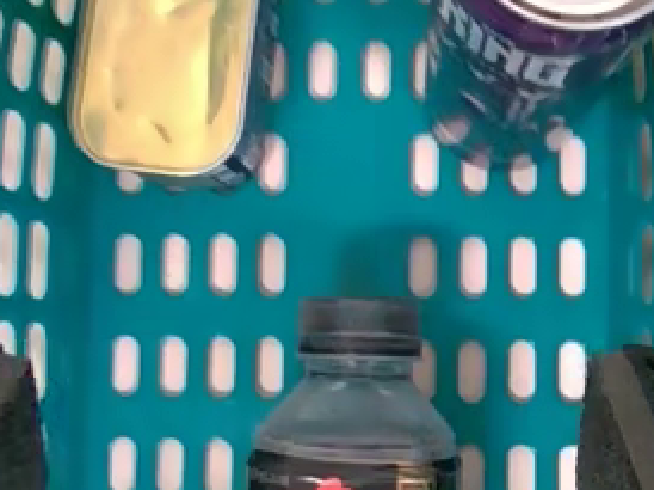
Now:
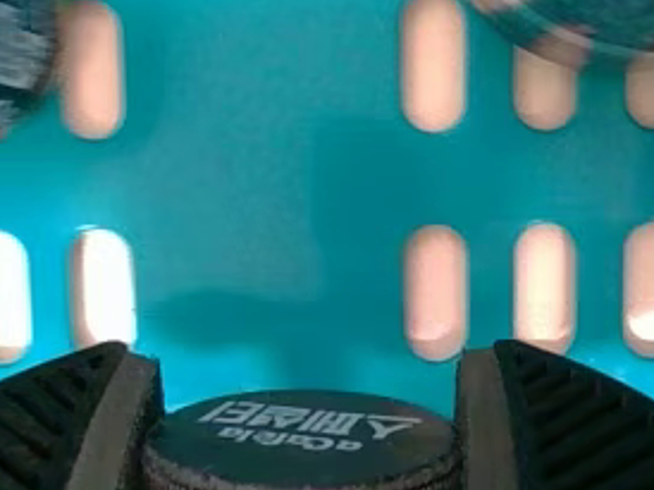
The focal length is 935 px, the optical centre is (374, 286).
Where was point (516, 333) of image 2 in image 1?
[460, 288]
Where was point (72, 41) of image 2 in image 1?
[267, 152]
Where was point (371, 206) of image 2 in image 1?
[394, 227]
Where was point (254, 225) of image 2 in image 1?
[341, 235]
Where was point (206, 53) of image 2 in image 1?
[324, 159]
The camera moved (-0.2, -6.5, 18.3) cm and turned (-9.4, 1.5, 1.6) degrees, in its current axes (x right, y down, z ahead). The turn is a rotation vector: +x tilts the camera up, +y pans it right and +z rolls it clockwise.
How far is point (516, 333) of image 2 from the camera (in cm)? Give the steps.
In image 1: (460, 288)
Lens distortion: small
With the camera's turn undone = (460, 288) rotated by (9.4, -1.5, -1.6) degrees = (434, 131)
Shift in y = 131 - 333 = -202 px
Pixels from centre = 131 - 286 = -155 px
Depth = (focal length · move down - pixels from centre · move ahead) / shift = (935 · (-6.5) - (-155) · 18.3) / (-202) = (-6077.5 - (-2836.5)) / (-202) = -3241 / (-202) = 16.0 cm
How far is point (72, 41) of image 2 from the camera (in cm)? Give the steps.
In image 1: (267, 152)
Lens distortion: small
With the camera's turn undone = (267, 152) rotated by (9.4, -1.5, -1.6) degrees = (231, -7)
Shift in x = 231 - 72 = 159 px
Pixels from centre = 231 - 374 = -143 px
Depth = (focal length · move right - pixels from centre · move ahead) / shift = (935 · (-0.2) - (-143) · 18.3) / 159 = (-187 - (-2616.9)) / 159 = 2429.9 / 159 = 15.3 cm
